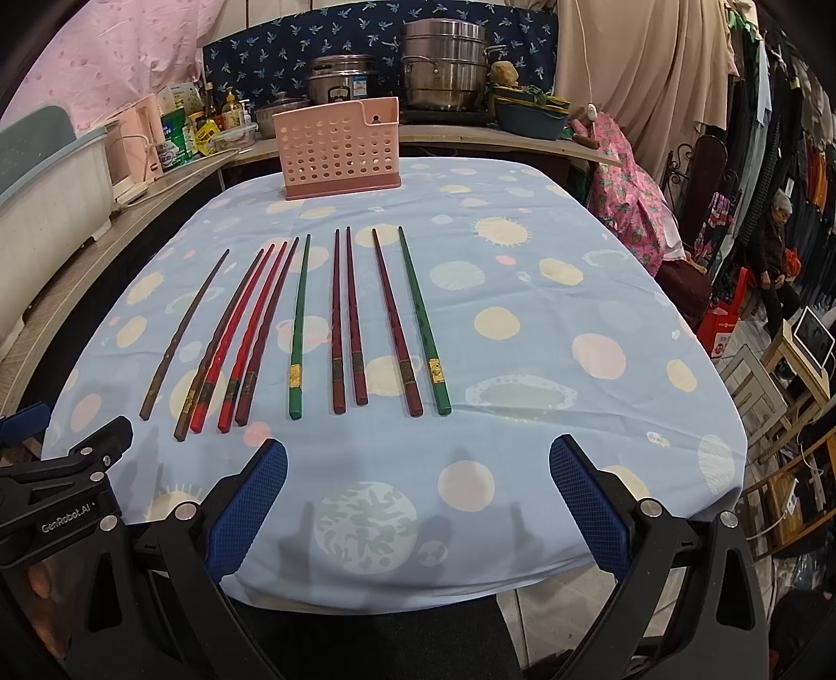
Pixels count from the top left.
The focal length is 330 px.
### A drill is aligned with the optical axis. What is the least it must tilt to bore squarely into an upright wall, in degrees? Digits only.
46

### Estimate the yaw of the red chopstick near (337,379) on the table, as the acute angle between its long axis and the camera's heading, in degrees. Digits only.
10

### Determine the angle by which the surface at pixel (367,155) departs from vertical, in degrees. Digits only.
0

